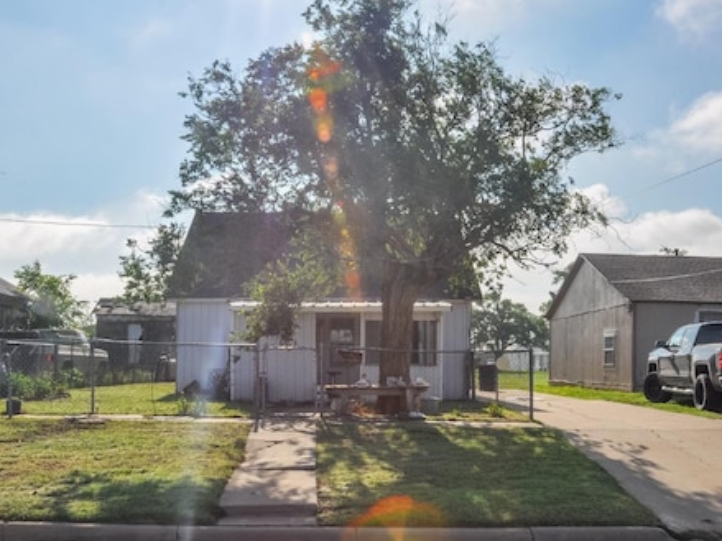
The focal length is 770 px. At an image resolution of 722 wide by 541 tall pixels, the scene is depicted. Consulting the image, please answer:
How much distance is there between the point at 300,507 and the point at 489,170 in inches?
275

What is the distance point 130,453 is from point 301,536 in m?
3.97

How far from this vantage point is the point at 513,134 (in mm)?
13665

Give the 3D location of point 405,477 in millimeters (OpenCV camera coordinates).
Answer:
(504, 2360, 8786)

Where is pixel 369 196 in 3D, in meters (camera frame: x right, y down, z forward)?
(0.13, -1.20, 12.65)

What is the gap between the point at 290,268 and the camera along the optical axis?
1733 cm

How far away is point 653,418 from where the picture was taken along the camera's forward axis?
14.8 meters

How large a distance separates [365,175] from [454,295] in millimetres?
8769

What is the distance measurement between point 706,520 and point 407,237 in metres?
7.68

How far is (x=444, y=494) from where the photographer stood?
8.00 metres

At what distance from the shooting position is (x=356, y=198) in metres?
13.0

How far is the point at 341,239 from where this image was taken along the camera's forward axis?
14280 mm

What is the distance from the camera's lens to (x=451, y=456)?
10.1m

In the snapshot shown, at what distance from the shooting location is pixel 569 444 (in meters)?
11.3

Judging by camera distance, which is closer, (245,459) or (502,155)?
(245,459)

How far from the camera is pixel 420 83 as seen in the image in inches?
523

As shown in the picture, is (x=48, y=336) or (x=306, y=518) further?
(x=48, y=336)

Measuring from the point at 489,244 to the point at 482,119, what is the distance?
225cm

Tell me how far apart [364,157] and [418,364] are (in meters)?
7.77

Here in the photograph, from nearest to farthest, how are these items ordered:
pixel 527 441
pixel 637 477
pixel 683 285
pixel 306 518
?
pixel 306 518, pixel 637 477, pixel 527 441, pixel 683 285

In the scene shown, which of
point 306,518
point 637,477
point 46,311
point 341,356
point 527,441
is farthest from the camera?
point 46,311

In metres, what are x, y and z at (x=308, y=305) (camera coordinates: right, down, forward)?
(-1.25, 0.82, 18.31)

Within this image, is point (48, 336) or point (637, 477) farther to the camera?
point (48, 336)
